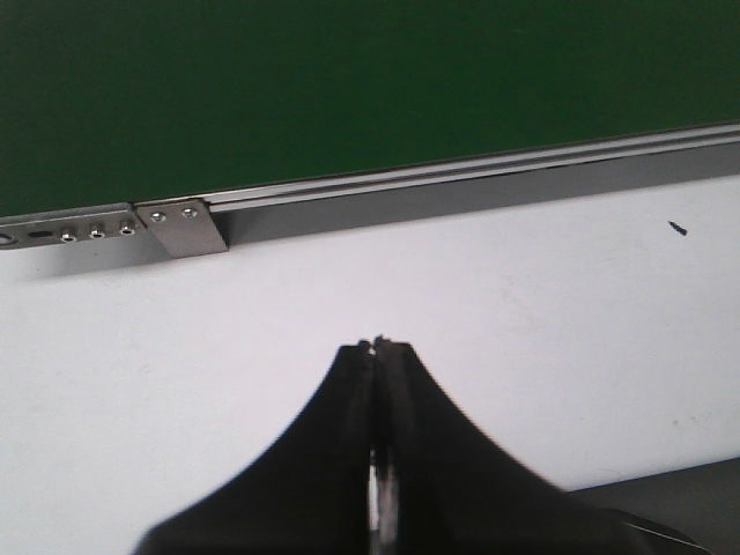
Operator: In this picture, how far from the camera is the surface at 69,221? Give it in centimeters. Round it. Reply in plain English.
Robot: Roughly 28 centimeters from the viewpoint.
Operator: Can you tell if the surface at 273,300 is more than 17 centimeters away from the camera? Reply YES or NO.
Robot: YES
Operator: What's the depth of the surface at 694,338 in this frame? Give it in centimeters. Round it. Reply in plain English.
Robot: That's 34 centimeters.
Operator: How far is the surface at 174,434 from me, looking through this camera? Give it in centimeters. Round it. Reply in plain English.
Robot: Looks like 31 centimeters.
Operator: Along the viewing direction, how far away is the surface at 172,385? Give it in centimeters. Round it. Reply in plain English.
Robot: It's about 32 centimeters away.
Operator: how far away is the surface at 596,261 from the camera in this shot
Give it in centimeters. Round it. Reply in plain English.
Robot: The camera is 36 centimeters from the surface at 596,261.
Operator: What's the distance from my viewpoint to the surface at 545,30? Give it in centimeters. Round it. Reply in plain English.
Robot: That's 27 centimeters.
